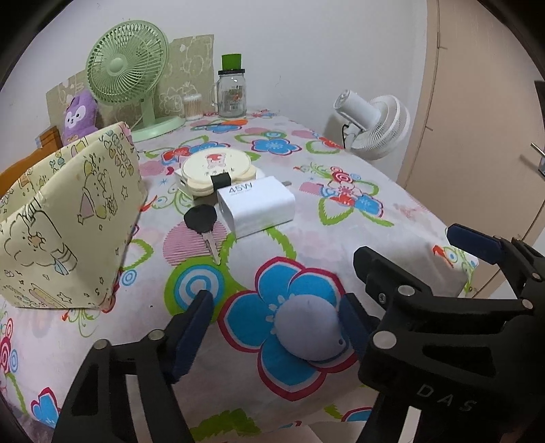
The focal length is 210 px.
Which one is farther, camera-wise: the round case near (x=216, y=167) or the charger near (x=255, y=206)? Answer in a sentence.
The round case is farther.
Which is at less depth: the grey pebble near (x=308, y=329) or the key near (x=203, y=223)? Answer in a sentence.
That's the grey pebble.
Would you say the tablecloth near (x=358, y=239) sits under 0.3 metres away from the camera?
yes
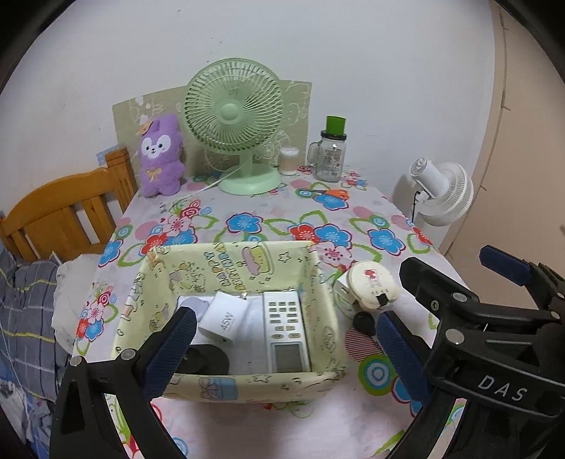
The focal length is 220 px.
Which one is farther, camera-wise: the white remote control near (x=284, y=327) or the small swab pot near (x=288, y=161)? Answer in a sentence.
The small swab pot is farther.
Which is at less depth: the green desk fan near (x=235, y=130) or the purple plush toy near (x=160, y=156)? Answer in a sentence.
That's the green desk fan.
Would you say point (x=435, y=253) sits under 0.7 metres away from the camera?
yes
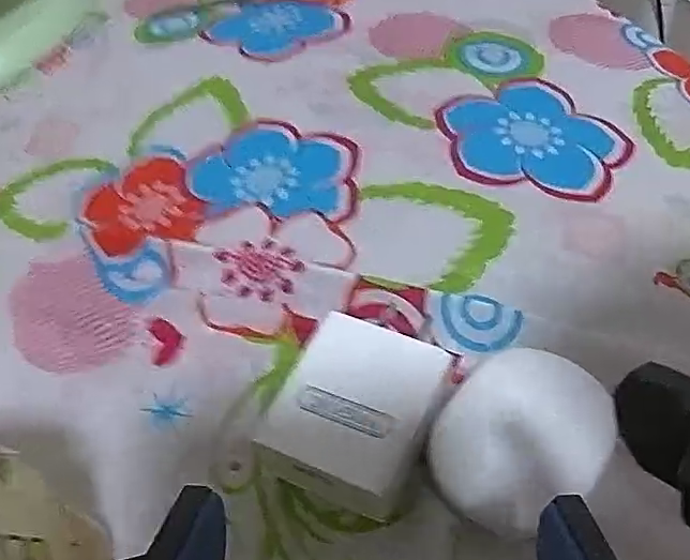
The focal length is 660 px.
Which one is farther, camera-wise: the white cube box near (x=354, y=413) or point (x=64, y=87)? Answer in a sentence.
Point (x=64, y=87) is farther.
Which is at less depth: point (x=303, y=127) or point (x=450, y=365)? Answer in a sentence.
That's point (x=450, y=365).
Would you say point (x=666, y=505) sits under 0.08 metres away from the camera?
no
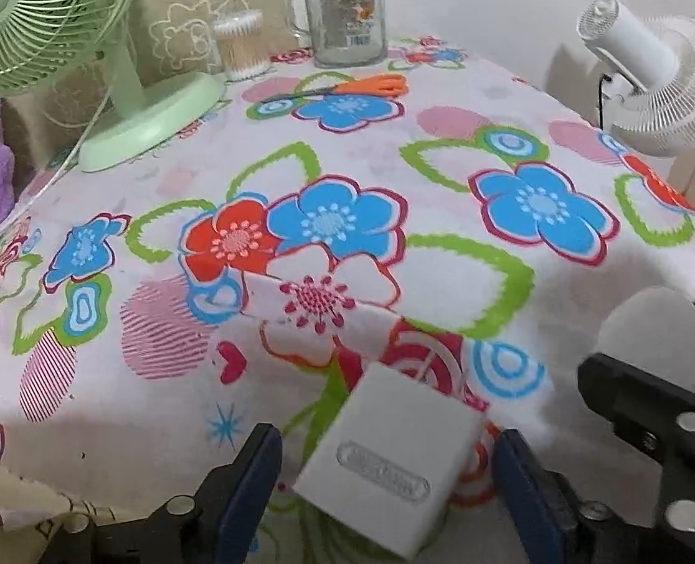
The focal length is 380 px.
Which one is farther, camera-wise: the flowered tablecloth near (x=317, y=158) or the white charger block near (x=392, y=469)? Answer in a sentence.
The flowered tablecloth is farther.
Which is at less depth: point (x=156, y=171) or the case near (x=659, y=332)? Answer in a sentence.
That's the case near (x=659, y=332).
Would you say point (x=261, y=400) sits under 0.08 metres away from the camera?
no
